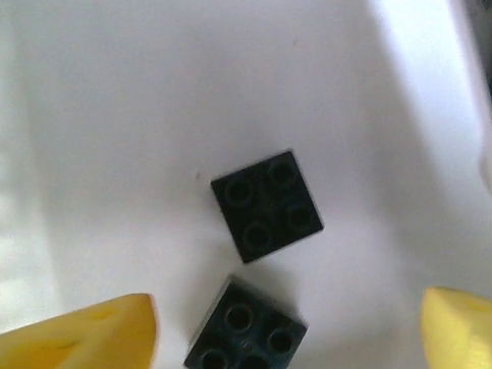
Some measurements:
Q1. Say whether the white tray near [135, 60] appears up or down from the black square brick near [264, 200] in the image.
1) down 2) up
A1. 2)

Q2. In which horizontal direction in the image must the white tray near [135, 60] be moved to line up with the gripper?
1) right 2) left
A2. 1)

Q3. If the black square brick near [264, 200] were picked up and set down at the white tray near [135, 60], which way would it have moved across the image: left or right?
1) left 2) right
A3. 1)

